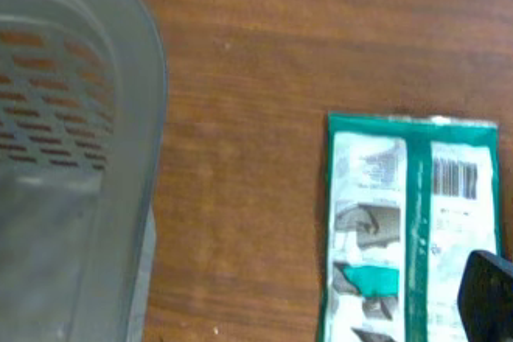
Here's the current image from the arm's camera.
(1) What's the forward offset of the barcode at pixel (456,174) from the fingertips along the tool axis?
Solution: about 11.0 inches
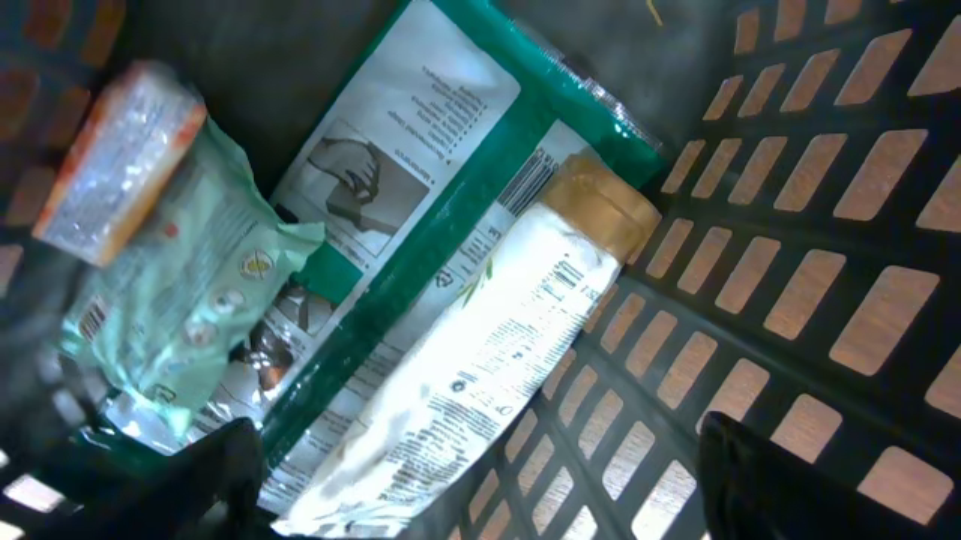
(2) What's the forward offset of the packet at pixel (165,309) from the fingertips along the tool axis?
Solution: about 4.0 inches
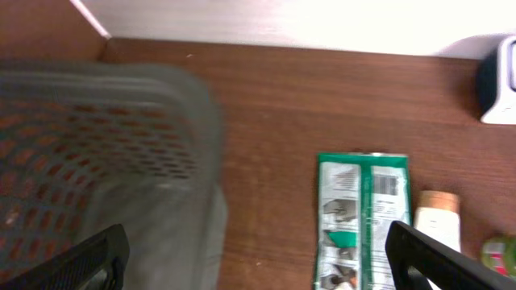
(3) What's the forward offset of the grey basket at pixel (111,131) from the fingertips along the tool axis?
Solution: about 7.8 inches
